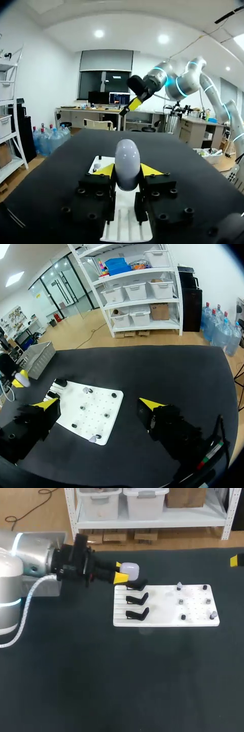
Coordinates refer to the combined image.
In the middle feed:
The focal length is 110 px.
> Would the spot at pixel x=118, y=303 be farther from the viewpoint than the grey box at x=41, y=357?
Yes
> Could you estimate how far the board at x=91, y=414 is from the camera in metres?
0.271 m
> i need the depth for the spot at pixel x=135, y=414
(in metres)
0.254 m
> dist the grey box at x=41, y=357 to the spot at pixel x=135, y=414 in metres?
0.528 m
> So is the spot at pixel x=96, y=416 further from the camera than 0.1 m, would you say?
Yes
